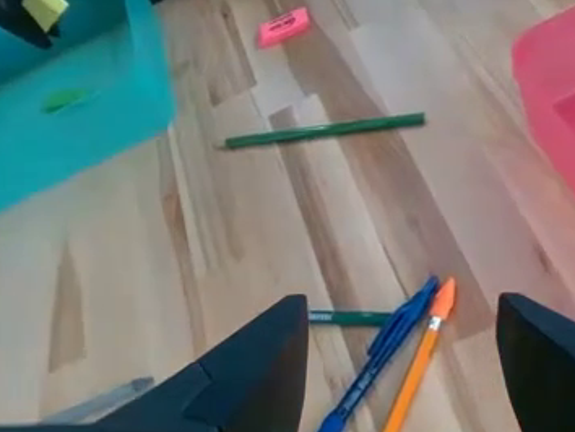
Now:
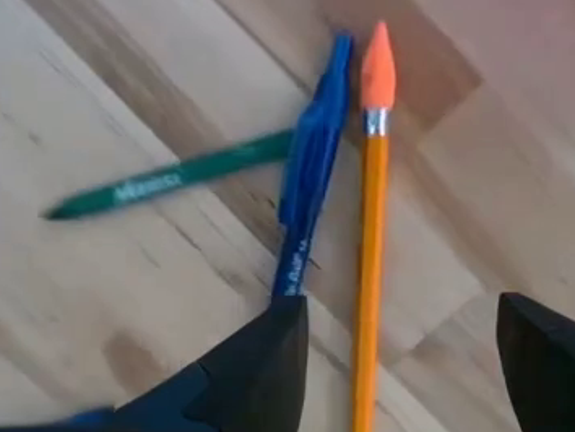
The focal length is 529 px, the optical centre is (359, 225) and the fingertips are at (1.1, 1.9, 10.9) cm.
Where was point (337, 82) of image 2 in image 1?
[422, 297]
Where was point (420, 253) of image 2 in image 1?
[433, 404]
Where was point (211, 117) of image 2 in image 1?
[358, 296]
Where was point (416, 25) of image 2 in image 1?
[472, 287]
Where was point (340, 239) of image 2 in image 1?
[393, 380]
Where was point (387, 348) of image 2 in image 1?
out of view
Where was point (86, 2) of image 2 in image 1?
[329, 233]
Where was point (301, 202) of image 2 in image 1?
[381, 347]
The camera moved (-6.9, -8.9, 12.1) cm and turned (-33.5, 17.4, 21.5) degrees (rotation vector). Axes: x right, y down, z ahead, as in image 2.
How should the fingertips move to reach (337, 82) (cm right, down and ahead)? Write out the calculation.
Same point in image 1: (422, 297)
Lens distortion: small
Corrected for the turn = (422, 297) rotated by (33.5, -17.4, -21.5) degrees = (217, -25)
Disparity in x = 217 - 337 = -120 px
Pixels from centre = 217 - 359 = -142 px
Depth = (focal length * move right - pixels from centre * move ahead) / disparity = (529 * (-6.9) - (-142) * 12.1) / (-120) = (-3650.1 - (-1718.2)) / (-120) = -1931.9 / (-120) = 16.1 cm
Right of the camera = (x - centre x) * depth / focal length = (337 - 359) * 16.1 / 529 = -0.7 cm
Down from the camera = (y - centre y) * depth / focal length = (82 - 225) * 16.1 / 529 = -4.4 cm
Offset = (right, down, depth) - fingertips = (-0.7, -4.4, 16.1) - (1.1, 1.9, 10.9) = (-1.8, -6.3, 5.2) cm
If I closed now, would that point be between the fingertips? no
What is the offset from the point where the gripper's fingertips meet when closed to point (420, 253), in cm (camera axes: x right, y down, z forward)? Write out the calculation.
Same point in image 1: (433, 404)
Lens distortion: small
Corrected for the turn = (433, 404) rotated by (33.5, -17.4, -21.5) degrees = (271, 82)
Disparity in y = 82 - 253 = -171 px
Pixels from centre = 82 - 225 = -143 px
Depth = (focal length * move down - pixels from centre * move ahead) / disparity = (529 * (-8.9) - (-143) * 12.1) / (-171) = (-4708.1 - (-1730.3)) / (-171) = -2977.8 / (-171) = 17.4 cm
Right of the camera = (x - centre x) * depth / focal length = (420 - 359) * 17.4 / 529 = 2.0 cm
Down from the camera = (y - centre y) * depth / focal length = (253 - 225) * 17.4 / 529 = 0.9 cm
Offset = (right, down, depth) - fingertips = (2.0, 0.9, 17.4) - (1.1, 1.9, 10.9) = (0.9, -1.0, 6.5) cm
If I closed now, would that point be between the fingertips? no
